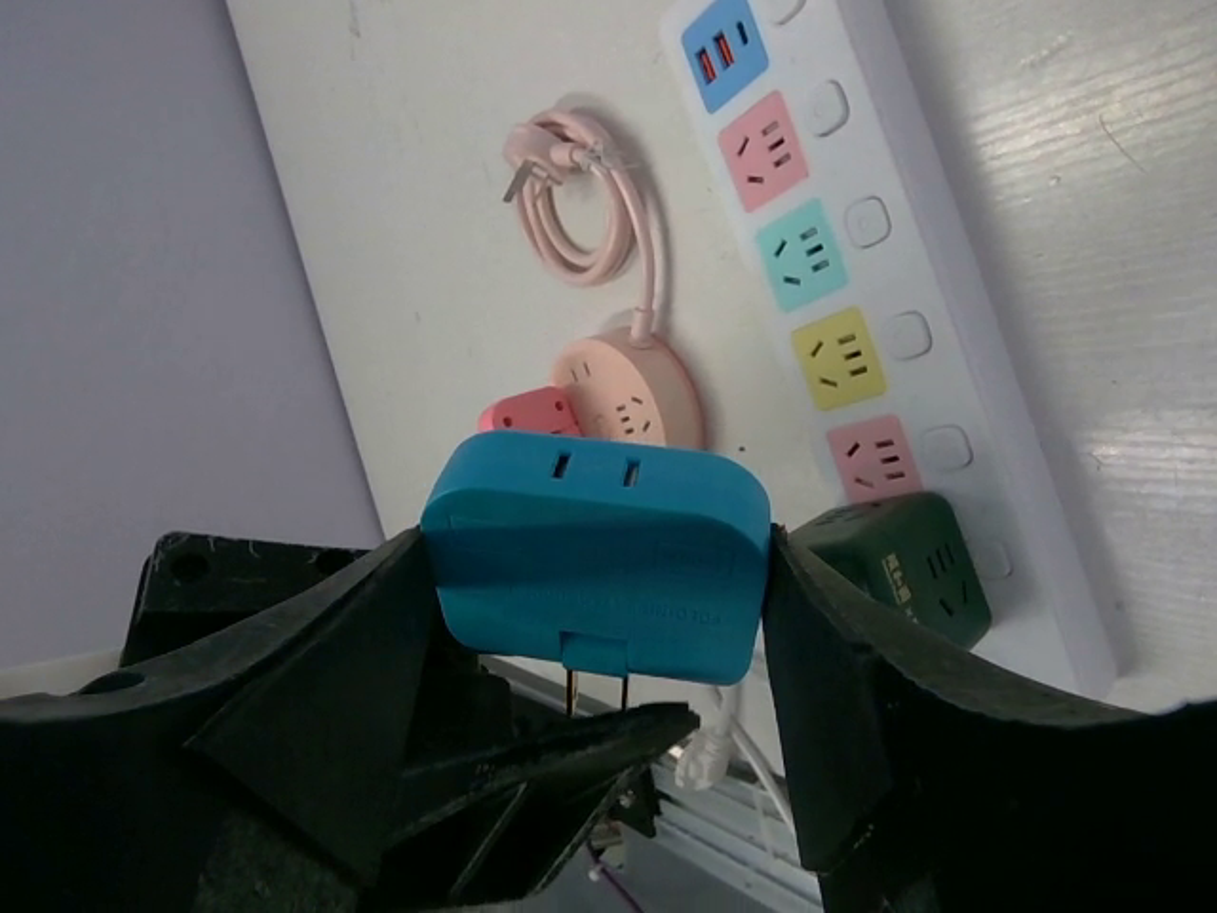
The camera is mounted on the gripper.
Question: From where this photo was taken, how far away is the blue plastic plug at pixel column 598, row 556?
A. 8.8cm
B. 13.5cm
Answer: B

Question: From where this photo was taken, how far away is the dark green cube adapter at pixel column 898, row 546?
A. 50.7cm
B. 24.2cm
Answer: B

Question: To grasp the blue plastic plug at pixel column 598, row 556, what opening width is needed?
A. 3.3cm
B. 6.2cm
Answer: B

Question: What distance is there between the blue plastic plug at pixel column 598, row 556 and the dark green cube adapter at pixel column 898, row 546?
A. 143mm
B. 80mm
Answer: A

